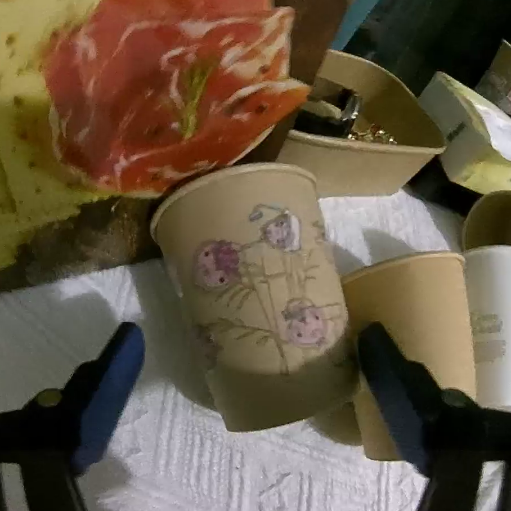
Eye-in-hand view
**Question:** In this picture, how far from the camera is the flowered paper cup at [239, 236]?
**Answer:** About 4.4 inches

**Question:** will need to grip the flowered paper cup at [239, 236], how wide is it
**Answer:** About 2.1 inches

